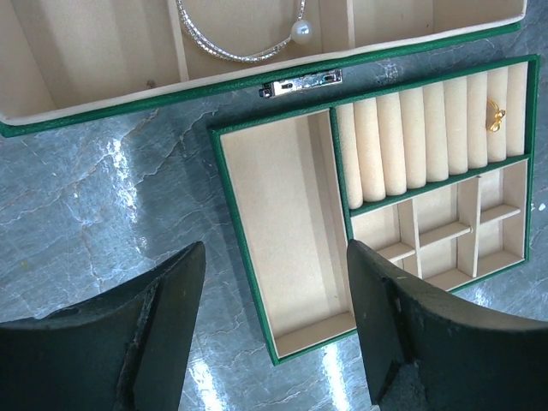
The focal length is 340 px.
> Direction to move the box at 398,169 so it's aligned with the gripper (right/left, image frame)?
Left.
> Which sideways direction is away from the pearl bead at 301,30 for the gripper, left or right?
Left.
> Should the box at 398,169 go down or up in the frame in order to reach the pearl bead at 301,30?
Up.
